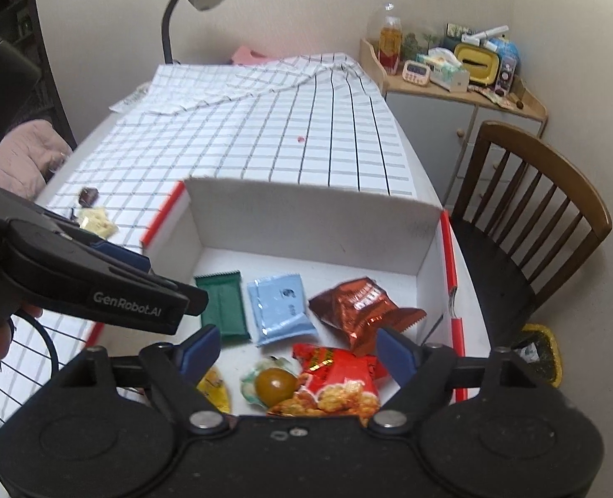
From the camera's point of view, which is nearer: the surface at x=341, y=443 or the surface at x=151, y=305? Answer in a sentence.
Of the surface at x=341, y=443 and the surface at x=151, y=305, the lower depth value goes to the surface at x=341, y=443.
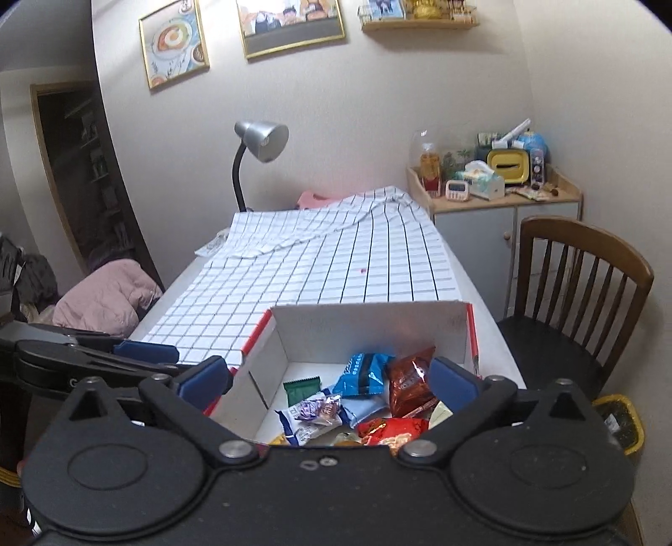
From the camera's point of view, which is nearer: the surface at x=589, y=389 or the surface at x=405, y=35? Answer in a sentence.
Of the surface at x=589, y=389 and the surface at x=405, y=35, the lower depth value goes to the surface at x=589, y=389.
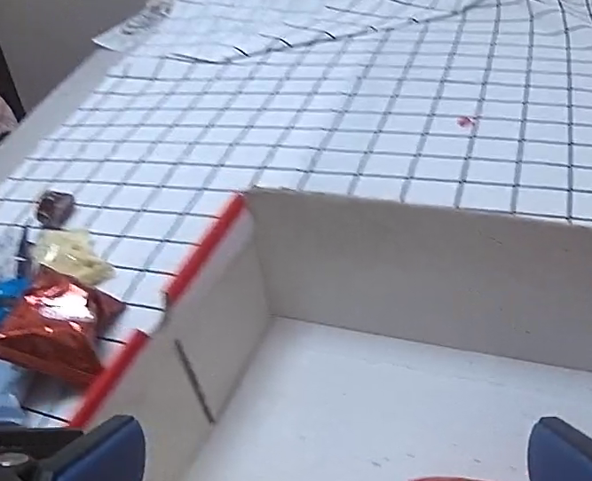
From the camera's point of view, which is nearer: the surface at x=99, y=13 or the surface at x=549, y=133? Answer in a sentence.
Of the surface at x=99, y=13 and the surface at x=549, y=133, the lower depth value goes to the surface at x=549, y=133.
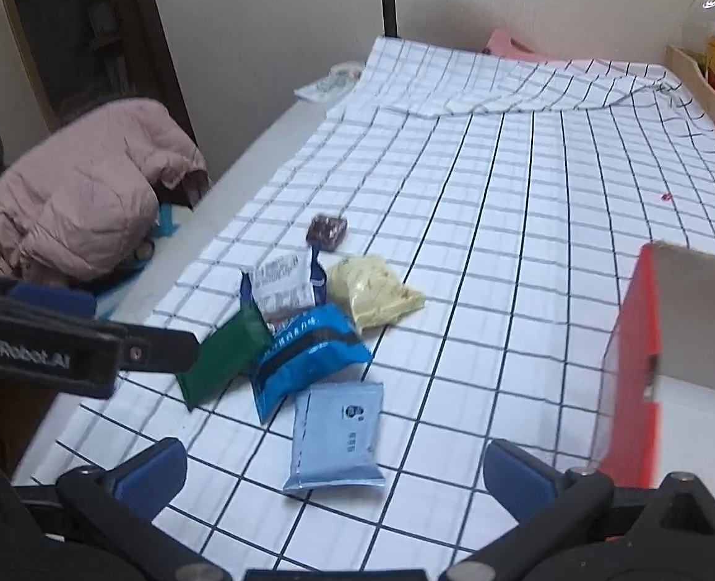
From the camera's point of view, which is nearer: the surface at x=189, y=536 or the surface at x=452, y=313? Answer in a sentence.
Of the surface at x=189, y=536 and the surface at x=452, y=313, the lower depth value goes to the surface at x=189, y=536.
